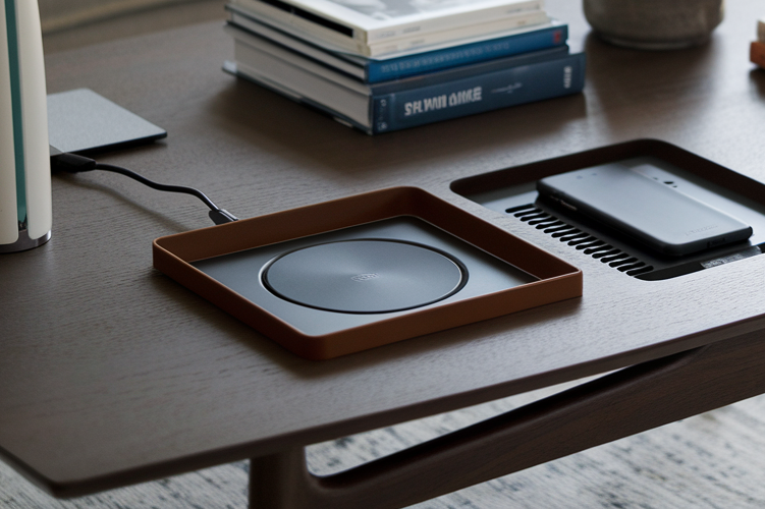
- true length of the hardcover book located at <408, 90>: 0.8 ft.
